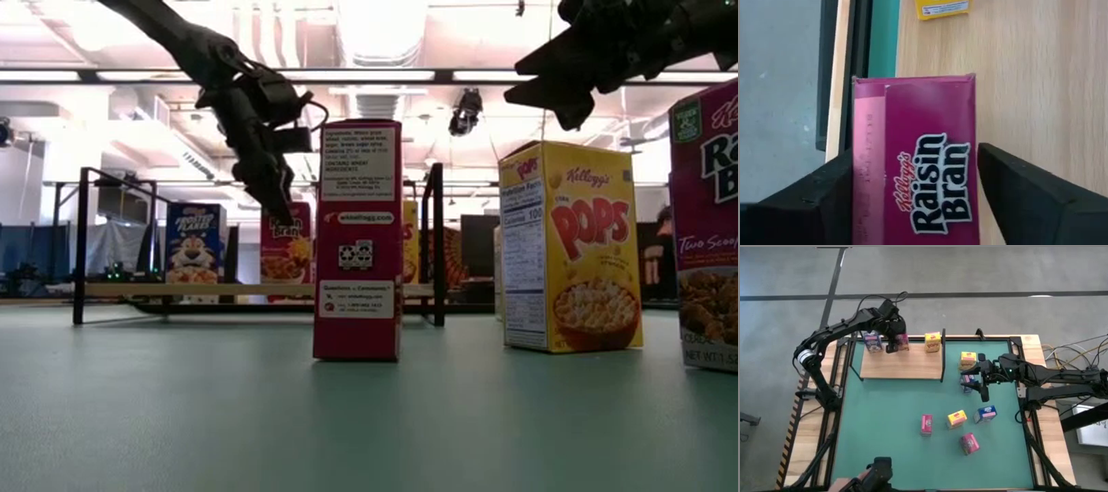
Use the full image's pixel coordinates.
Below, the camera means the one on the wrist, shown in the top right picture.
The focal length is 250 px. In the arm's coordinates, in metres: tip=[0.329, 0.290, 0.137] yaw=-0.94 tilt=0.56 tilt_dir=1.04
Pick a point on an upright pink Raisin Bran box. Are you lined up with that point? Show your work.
Upright pink Raisin Bran box: pixel (914, 161)
Going straight down, the gripper lands at: (923, 153)
Error right in the picture ~ 0.003 m
Error up in the picture ~ -0.002 m
Picture right, in the arm's axes = (cos(yaw), sin(yaw)) = (cos(-0.94), sin(-0.94)) = (0.590, -0.808)
Picture up, in the arm's axes = (-sin(yaw), cos(yaw)) = (0.808, 0.590)
Move = error right * picture right + error up * picture up = 0.003 * (0.590, -0.808) + (-0.002) * (0.808, 0.590) = (0.000, -0.004) m
Goal = tip + move = (0.329, 0.290) + (0.000, -0.004) = (0.329, 0.286) m
Distance to move = sqrt(0.000**2 + (-0.004)**2) = 0.004 m
Lined up (within 0.02 m)? 0.004 < 0.02, so yes
